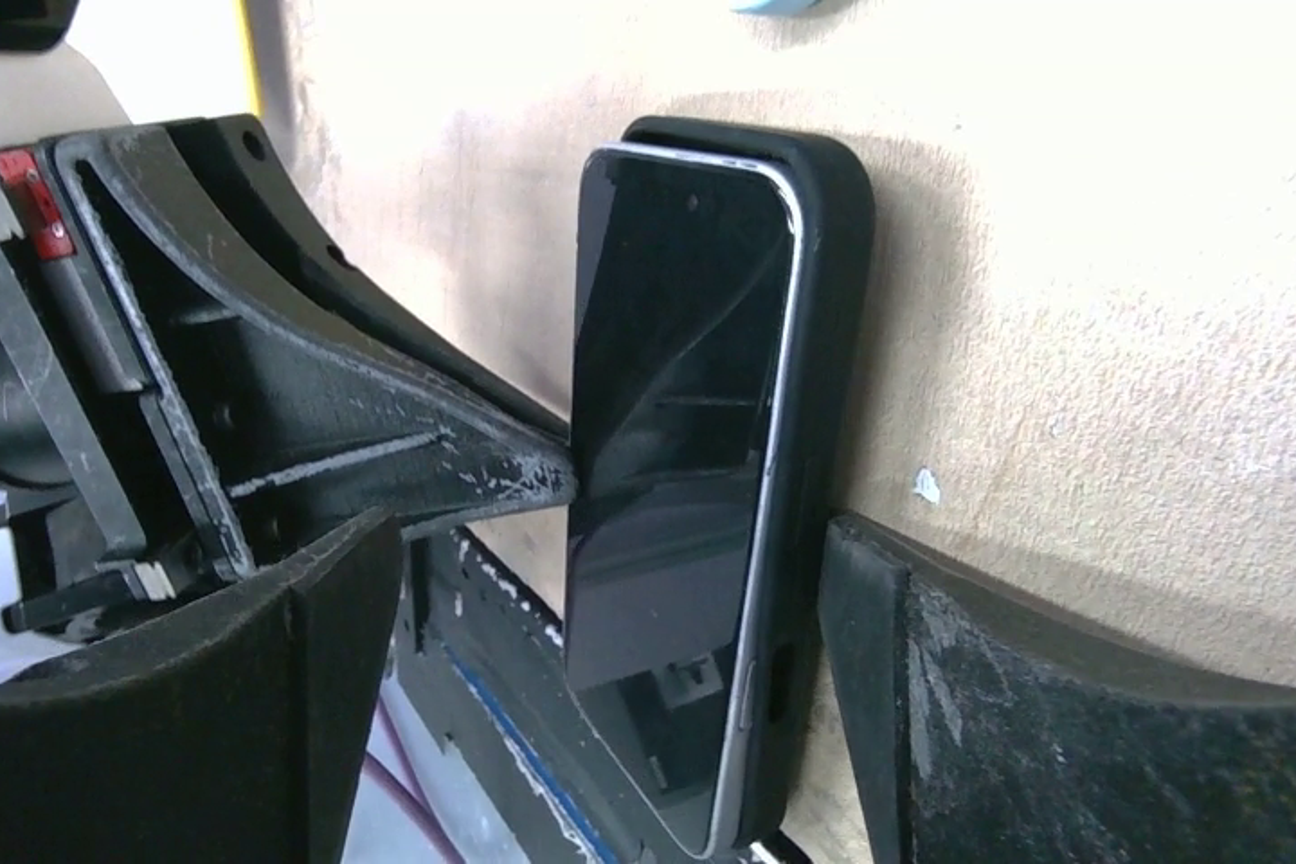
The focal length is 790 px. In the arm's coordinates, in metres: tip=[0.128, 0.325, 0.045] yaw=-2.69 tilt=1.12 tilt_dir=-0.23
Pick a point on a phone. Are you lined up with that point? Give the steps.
Phone: pixel (708, 396)
Spot straight below the gripper: (680, 506)
Gap right in the image ≈ 0.008 m
Gap up in the image ≈ 0.024 m
Image right, in the arm's axes = (cos(yaw), sin(yaw)) = (cos(-2.69), sin(-2.69)) = (-0.900, -0.436)
Image up, in the arm's axes = (-sin(yaw), cos(yaw)) = (0.436, -0.900)
Move = gap right × image right + gap up × image up = 0.008 × (-0.900, -0.436) + 0.024 × (0.436, -0.900) = (0.003, -0.025) m
New position = tip + move = (0.128, 0.325) + (0.003, -0.025) = (0.131, 0.300) m
Distance to move = √(0.003² + (-0.025)²) = 0.025 m
Lined up (within 0.02 m)? 0.025 ≥ 0.02, so no
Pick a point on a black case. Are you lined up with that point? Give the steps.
Black case: pixel (825, 170)
Spot straight below the gripper: (680, 506)
Gap right in the image ≈ 0.028 m
Gap up in the image ≈ 0.063 m
Image right, in the arm's axes = (cos(yaw), sin(yaw)) = (cos(-2.69), sin(-2.69)) = (-0.900, -0.436)
Image up, in the arm's axes = (-sin(yaw), cos(yaw)) = (0.436, -0.900)
Move = gap right × image right + gap up × image up = 0.028 × (-0.900, -0.436) + 0.063 × (0.436, -0.900) = (0.002, -0.069) m
New position = tip + move = (0.128, 0.325) + (0.002, -0.069) = (0.130, 0.256) m
Distance to move = √(0.002² + (-0.069)²) = 0.069 m
Lined up (within 0.02 m)? 0.069 ≥ 0.02, so no
